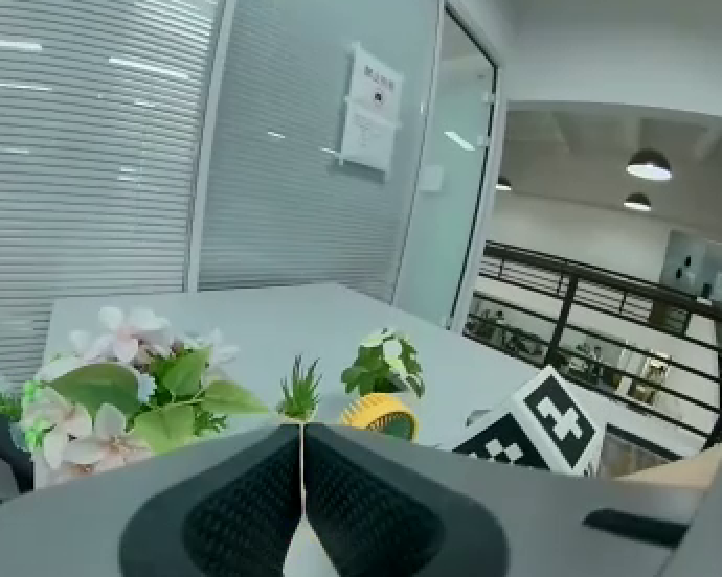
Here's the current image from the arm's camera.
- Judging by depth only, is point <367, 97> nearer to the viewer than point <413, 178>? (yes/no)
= Yes
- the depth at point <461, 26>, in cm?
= 162.1
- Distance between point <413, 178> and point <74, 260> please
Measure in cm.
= 145.2
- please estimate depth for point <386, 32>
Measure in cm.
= 114.4
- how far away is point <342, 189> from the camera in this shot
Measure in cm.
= 121.6
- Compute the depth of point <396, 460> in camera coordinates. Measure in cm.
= 7.8
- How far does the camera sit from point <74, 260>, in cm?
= 59.2
